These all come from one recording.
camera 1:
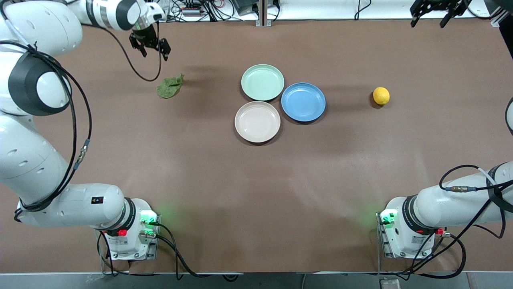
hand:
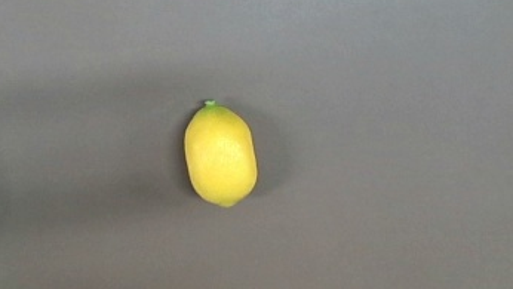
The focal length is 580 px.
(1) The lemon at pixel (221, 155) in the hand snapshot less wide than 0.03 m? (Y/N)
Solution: N
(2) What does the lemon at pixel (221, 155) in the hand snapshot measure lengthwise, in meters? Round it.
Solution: about 0.09 m
